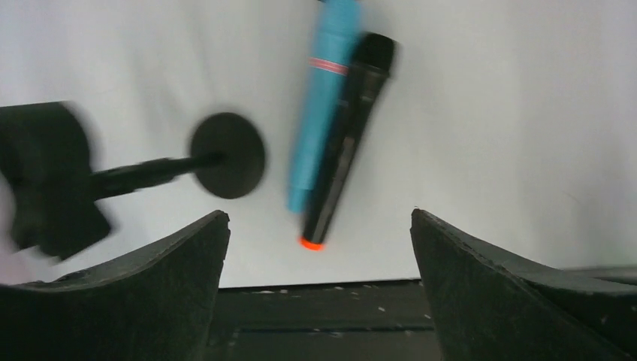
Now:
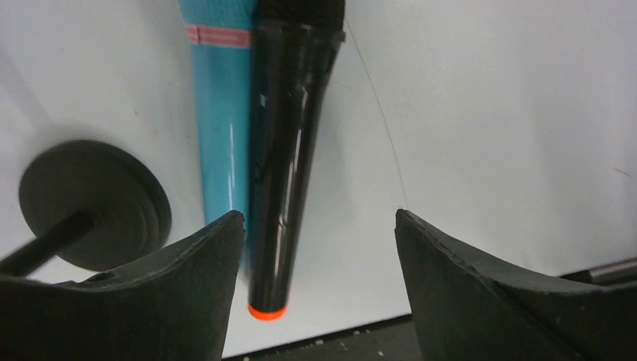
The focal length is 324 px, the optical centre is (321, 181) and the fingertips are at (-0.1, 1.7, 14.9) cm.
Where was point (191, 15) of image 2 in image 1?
[314, 52]
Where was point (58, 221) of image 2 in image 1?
[205, 153]
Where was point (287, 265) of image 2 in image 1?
[330, 215]
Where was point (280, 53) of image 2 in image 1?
[357, 78]
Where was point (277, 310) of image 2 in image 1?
[318, 243]
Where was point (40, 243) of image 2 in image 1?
[189, 161]
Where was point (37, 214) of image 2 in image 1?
[195, 146]
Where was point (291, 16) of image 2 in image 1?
[367, 60]
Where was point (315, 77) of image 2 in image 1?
[373, 93]
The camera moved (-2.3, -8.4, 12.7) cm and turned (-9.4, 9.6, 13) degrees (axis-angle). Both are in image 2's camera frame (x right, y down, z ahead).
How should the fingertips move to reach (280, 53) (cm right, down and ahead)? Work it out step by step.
Match in image 1: (357, 78)
Lens distortion: small
Without the rotation = (357, 78) rotated by (9.4, -9.6, -13) degrees = (271, 16)
Shift in y = 16 - 53 = -37 px
Pixels from centre = 16 - 181 = -165 px
Depth = (focal length * move down - pixels from centre * move ahead) / shift = (324 * (-8.4) - (-165) * 12.7) / (-37) = (-2721.6 - (-2095.5)) / (-37) = -626.1 / (-37) = 16.9 cm
Right of the camera = (x - centre x) * depth / focal length = (280 - 321) * 16.9 / 324 = -2.1 cm
Down from the camera = (y - centre y) * depth / focal length = (53 - 181) * 16.9 / 324 = -6.7 cm
Offset = (right, down, depth) - fingertips = (-2.1, -6.7, 16.9) - (-0.1, 1.7, 14.9) = (-2.0, -8.4, 2.0) cm
Would the fingertips close on that exact spot? no
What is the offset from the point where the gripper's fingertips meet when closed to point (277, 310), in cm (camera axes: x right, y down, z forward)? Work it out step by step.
Match in image 1: (318, 243)
Lens distortion: small
Without the rotation = (318, 243) rotated by (9.4, -9.6, -13) degrees = (272, 195)
Shift in y = 195 - 310 = -115 px
Pixels from centre = 195 - 181 = 14 px
Depth = (focal length * move down - pixels from centre * move ahead) / shift = (324 * (-8.4) - 14 * 12.7) / (-115) = (-2721.6 - 177.8) / (-115) = -2899.4 / (-115) = 25.2 cm
Right of the camera = (x - centre x) * depth / focal length = (277 - 321) * 25.2 / 324 = -3.4 cm
Down from the camera = (y - centre y) * depth / focal length = (310 - 181) * 25.2 / 324 = 10.0 cm
Offset = (right, down, depth) - fingertips = (-3.4, 10.0, 25.2) - (-0.1, 1.7, 14.9) = (-3.3, 8.3, 10.3) cm
Would the fingertips close on that exact spot? no
